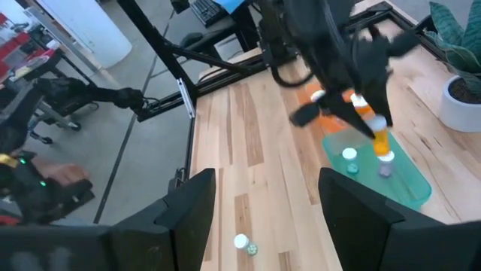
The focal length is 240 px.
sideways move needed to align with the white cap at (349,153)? Right by 0.207m
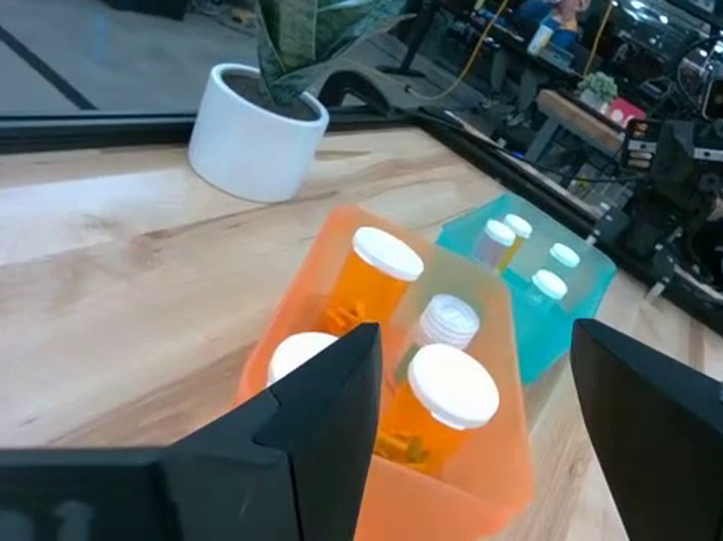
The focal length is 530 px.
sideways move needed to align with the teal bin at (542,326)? Right by 0.071m
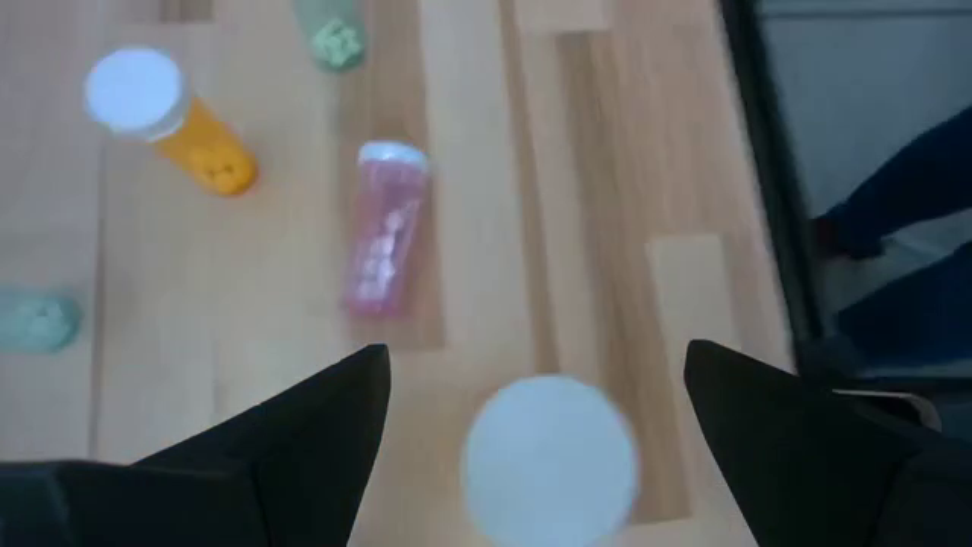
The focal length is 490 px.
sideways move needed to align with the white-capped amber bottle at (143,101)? Left by 0.111m
